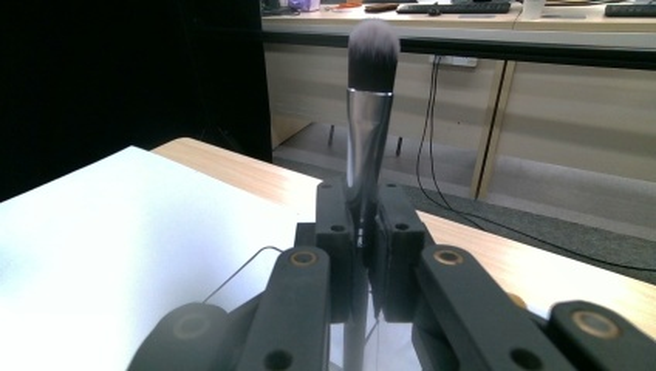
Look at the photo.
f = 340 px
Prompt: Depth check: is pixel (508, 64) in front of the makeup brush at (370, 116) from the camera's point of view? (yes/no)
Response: no

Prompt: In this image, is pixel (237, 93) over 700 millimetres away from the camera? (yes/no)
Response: yes

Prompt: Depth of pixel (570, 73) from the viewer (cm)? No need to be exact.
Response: I'd say 110 centimetres.

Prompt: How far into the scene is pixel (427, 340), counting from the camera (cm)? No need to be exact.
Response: About 7 centimetres.

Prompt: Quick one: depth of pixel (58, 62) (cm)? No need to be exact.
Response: Looks like 110 centimetres.

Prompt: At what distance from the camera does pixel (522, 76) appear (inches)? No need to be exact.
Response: Somewhere near 46 inches.

